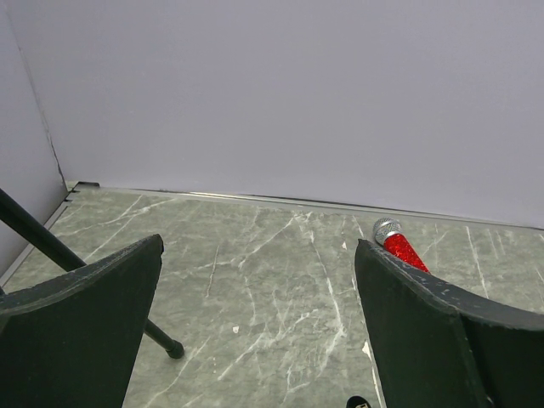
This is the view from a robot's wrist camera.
Are the camera and pixel column 478, row 110 separated by more than 0.8 metres? Yes or no?
Answer: no
What's the length of the vector from pixel column 46, row 188 to pixel column 150, row 19? (in m)
Answer: 0.358
How far are pixel column 320, row 176 and pixel column 502, row 144 from each other? (in m)
Answer: 0.343
